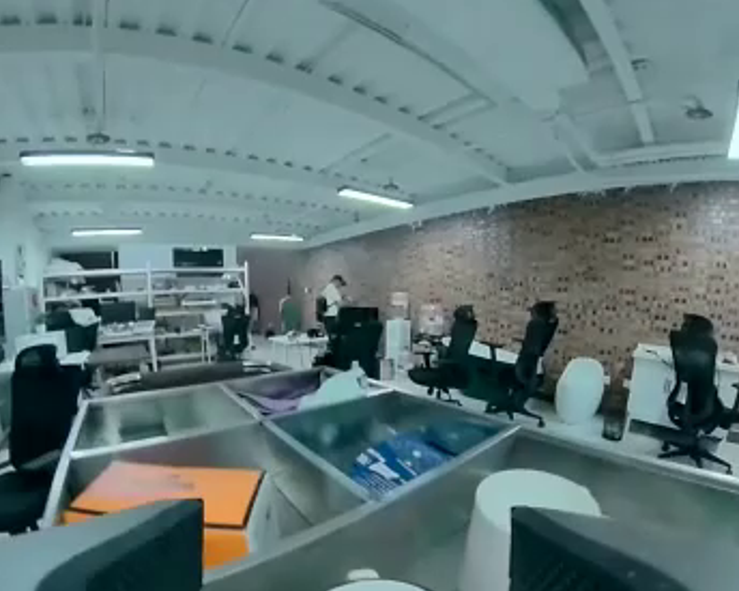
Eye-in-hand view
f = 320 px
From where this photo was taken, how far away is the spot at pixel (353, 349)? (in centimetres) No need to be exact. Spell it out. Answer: Two hundred ninety-one centimetres.
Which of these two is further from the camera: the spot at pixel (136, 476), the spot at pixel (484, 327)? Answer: The spot at pixel (484, 327).
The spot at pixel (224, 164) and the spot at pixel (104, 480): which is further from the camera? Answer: The spot at pixel (224, 164).
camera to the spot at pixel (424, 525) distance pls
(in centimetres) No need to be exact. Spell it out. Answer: Twenty-four centimetres.
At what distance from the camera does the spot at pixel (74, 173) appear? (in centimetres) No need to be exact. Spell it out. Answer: Three hundred eight centimetres.
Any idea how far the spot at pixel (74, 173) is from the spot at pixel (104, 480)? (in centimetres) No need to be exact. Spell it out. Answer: Four hundred seventy-seven centimetres.
